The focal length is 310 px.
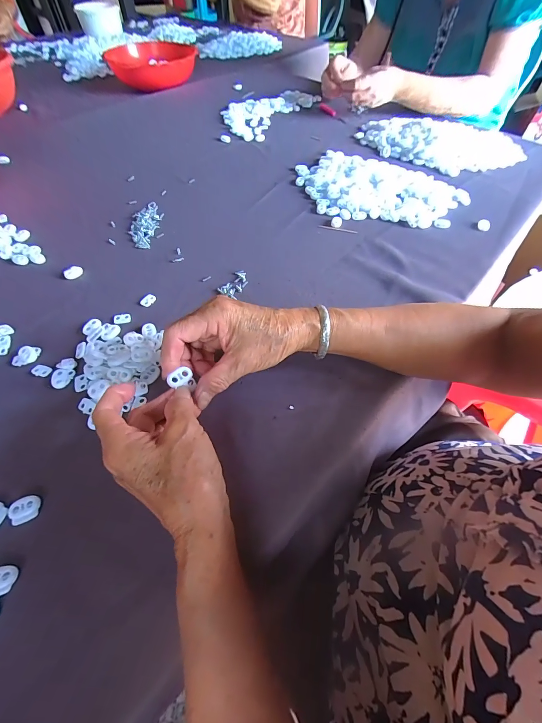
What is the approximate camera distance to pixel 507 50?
669 millimetres

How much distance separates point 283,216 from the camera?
508 mm

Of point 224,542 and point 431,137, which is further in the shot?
point 431,137

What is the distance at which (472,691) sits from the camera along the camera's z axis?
0.494ft

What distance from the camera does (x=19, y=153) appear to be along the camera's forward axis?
2.083ft

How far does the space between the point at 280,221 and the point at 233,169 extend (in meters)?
0.177

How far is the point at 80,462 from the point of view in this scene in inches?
11.23

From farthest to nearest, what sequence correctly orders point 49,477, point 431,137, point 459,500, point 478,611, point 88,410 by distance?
point 431,137, point 88,410, point 49,477, point 459,500, point 478,611

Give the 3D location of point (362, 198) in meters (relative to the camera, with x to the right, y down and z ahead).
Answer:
(0.150, -0.268, 0.515)

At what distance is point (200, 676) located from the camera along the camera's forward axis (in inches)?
6.54

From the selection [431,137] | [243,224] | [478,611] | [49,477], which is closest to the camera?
[478,611]

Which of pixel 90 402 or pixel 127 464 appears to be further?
pixel 90 402

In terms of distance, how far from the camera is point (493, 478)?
246 mm

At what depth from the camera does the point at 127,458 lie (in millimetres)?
209

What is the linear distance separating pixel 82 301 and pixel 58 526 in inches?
9.94

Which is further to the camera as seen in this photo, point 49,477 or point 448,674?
point 49,477

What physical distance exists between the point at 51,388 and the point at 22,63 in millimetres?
1307

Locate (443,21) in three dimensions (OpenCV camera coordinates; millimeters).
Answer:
(415, -818, 754)

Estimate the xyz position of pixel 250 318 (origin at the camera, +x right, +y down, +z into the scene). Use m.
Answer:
(-0.018, -0.037, 0.269)

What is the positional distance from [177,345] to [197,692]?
0.213 meters

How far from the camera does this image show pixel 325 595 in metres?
0.283

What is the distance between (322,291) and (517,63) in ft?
2.792

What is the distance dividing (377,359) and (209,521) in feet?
0.700
